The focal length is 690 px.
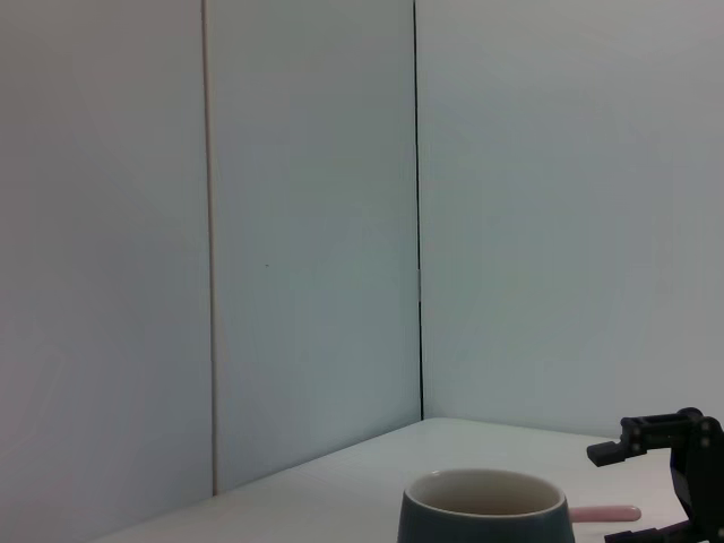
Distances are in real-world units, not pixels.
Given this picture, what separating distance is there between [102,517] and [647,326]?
0.613 metres

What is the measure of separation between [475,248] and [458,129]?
0.532ft

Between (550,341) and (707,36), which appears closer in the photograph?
(707,36)

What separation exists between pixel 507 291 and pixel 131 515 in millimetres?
536

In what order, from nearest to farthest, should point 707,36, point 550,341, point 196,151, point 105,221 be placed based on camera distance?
point 105,221
point 196,151
point 707,36
point 550,341

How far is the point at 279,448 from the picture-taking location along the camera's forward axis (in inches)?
28.49

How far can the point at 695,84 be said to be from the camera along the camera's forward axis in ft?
2.522

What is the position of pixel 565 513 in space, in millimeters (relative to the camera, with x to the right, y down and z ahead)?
(95, 108, 315)

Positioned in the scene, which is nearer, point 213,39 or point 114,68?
point 114,68

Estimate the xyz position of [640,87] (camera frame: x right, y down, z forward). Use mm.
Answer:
(329, -215, 799)

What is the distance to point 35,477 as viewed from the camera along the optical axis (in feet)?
1.659

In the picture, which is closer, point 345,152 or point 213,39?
point 213,39

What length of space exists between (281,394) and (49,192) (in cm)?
31.8

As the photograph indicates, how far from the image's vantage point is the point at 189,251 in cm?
61.8

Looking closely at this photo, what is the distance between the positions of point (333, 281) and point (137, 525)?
33.8cm

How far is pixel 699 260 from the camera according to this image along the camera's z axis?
0.775 metres

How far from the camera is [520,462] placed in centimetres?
73.6

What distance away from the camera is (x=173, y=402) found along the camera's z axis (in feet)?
1.989

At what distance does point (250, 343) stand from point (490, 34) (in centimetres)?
51.8

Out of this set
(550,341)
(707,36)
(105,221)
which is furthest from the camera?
(550,341)

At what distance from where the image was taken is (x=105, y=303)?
1.802 feet

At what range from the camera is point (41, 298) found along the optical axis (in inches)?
19.98

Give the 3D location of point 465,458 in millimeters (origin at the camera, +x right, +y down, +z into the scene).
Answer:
(121, 201, 753)
